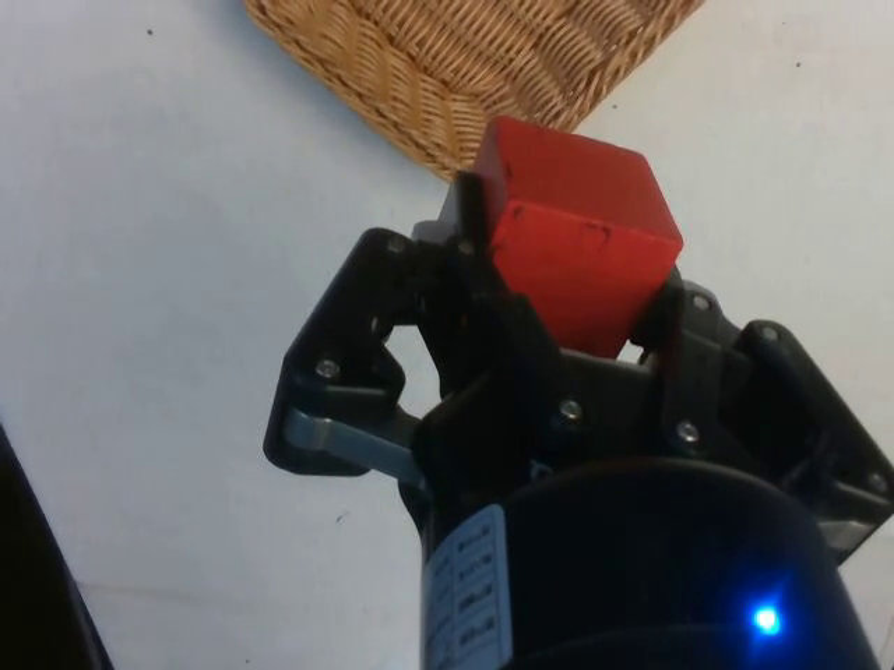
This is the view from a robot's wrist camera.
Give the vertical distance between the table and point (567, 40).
2.9 cm

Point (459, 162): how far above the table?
5.9 cm

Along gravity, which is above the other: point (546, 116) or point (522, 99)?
Point (546, 116)

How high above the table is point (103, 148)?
0.0 cm

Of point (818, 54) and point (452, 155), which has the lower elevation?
Point (818, 54)

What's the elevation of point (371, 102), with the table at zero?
6.4 cm

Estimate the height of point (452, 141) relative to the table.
4.6 cm

